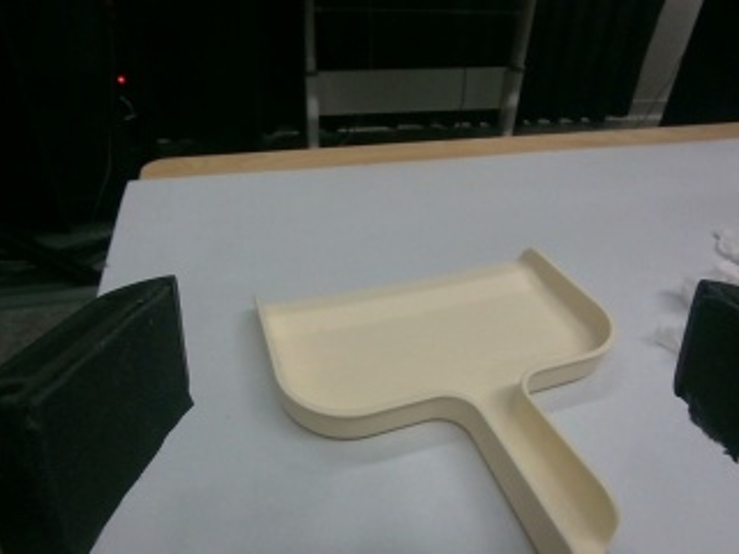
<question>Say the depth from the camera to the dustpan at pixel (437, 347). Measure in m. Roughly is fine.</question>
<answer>0.3 metres</answer>
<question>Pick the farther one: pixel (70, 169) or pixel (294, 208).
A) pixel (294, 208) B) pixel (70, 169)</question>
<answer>B) pixel (70, 169)</answer>
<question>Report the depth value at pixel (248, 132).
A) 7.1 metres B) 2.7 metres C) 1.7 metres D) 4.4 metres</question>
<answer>C) 1.7 metres</answer>
